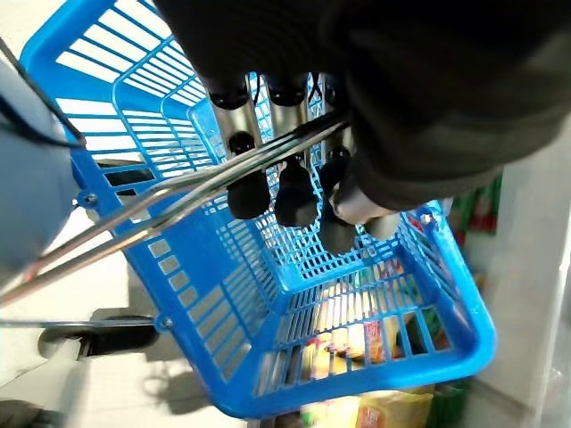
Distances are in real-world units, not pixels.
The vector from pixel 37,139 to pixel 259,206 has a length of 14 centimetres.
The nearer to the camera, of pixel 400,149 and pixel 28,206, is pixel 400,149.
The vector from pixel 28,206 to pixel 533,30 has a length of 20 centimetres.
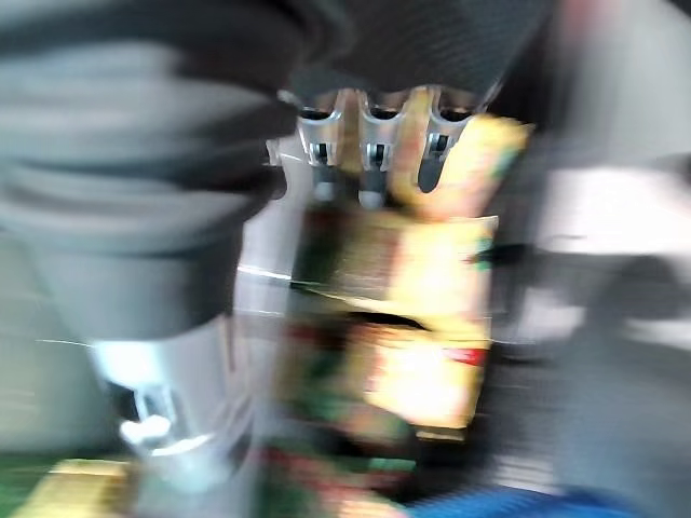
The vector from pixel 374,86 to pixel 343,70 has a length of 1 centimetre.
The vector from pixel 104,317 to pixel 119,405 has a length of 3 centimetres.
